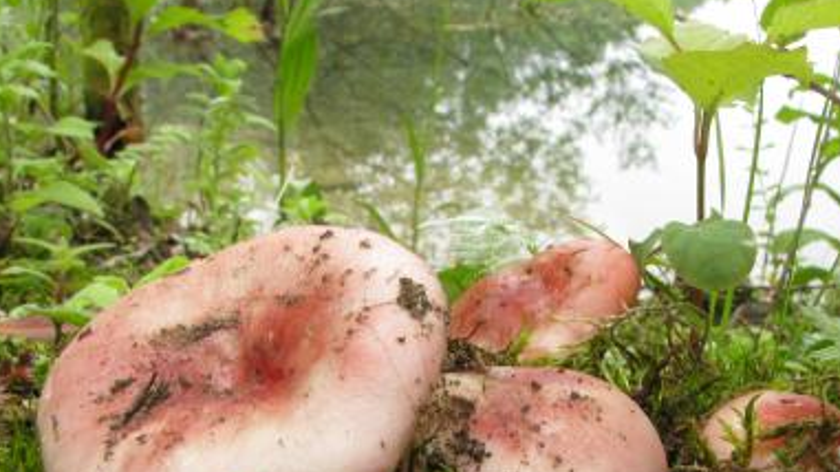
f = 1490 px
> Taking the spot at pixel <380, 261> as the reference, how far behind it is the spot at pixel <510, 318> in depth?
8 centimeters
> The broad green leaf at <722, 65> is how far from the camera?
33 centimeters
> What's the depth to the spot at pixel <545, 411>?
32 centimeters
> Can you tell how far the spot at pixel <563, 345> is from the camera?
38 centimeters
